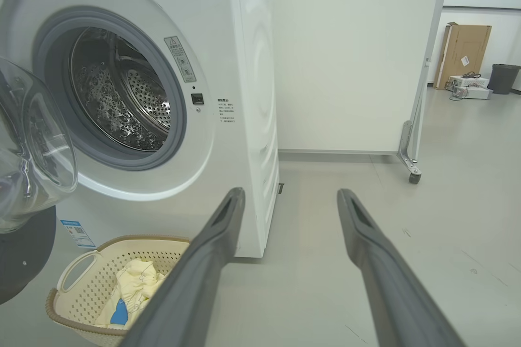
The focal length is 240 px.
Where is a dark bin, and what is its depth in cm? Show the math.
Location: (503, 76)
Opposite edges: (500, 94), (507, 64)
Apparent span = sqrt((507 - 500)^2 + (94 - 64)^2) = 31 px
Physical span: about 28.7 cm
Distance from the camera = focal length * physical span / apparent span = 240 * 28.7 / 31 = 222.2 cm
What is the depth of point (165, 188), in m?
0.58
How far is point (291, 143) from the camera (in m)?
1.17
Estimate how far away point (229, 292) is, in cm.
62.7
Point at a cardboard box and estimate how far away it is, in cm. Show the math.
Location: (465, 40)
Opposite edges: (440, 52), (482, 61)
Apparent span = sqrt((482 - 440)^2 + (61 - 52)^2) = 43 px
Physical span: about 47.5 cm
Distance from the camera = focal length * physical span / apparent span = 240 * 47.5 / 43 = 265.1 cm
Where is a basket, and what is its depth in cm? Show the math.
Location: (75, 304)
Opposite edges: (74, 330), (142, 235)
Apparent span = sqrt((142 - 74)^2 + (330 - 235)^2) = 117 px
Physical span: about 24.1 cm
Distance from the camera = focal length * physical span / apparent span = 240 * 24.1 / 117 = 49.4 cm
